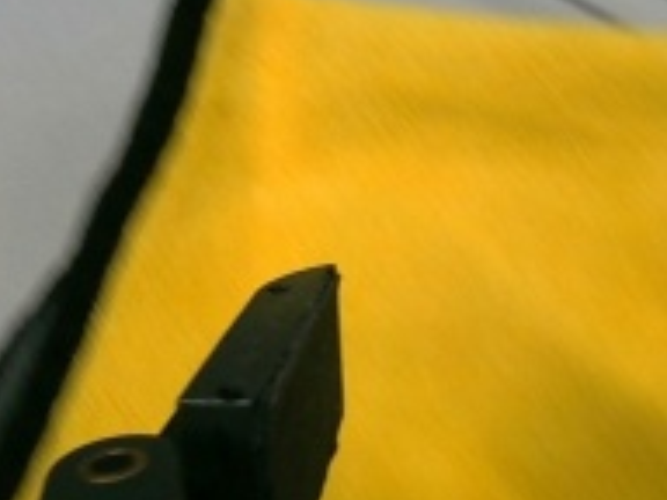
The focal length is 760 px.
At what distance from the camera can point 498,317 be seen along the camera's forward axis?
0.154 m

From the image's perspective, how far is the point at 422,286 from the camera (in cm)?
16.3

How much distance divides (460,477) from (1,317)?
0.116 meters

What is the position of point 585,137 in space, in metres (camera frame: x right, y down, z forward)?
(0.060, -0.027, 0.173)

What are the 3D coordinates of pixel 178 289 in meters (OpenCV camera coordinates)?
(-0.033, 0.009, 0.176)

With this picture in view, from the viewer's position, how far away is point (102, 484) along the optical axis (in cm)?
6.7

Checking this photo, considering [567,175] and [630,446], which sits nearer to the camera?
[630,446]

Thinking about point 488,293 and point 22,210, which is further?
point 22,210

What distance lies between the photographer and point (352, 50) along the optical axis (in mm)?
195

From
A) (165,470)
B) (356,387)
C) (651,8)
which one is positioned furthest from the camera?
(651,8)

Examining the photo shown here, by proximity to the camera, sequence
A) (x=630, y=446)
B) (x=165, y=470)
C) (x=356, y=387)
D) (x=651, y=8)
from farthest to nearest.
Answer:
(x=651, y=8), (x=356, y=387), (x=630, y=446), (x=165, y=470)

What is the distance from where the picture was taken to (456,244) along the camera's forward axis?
0.543ft

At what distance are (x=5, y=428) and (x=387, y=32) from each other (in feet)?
0.412

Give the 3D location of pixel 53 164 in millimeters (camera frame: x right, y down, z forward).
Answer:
(-72, -22, 216)

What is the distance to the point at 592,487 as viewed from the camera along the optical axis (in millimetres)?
133

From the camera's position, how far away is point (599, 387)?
0.464ft

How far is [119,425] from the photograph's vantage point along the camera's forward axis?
0.158 m

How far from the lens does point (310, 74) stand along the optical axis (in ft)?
0.637

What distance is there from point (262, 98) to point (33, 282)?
0.233 ft

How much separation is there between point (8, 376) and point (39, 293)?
0.024 metres

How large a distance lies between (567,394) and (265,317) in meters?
0.078

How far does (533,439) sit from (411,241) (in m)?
0.052
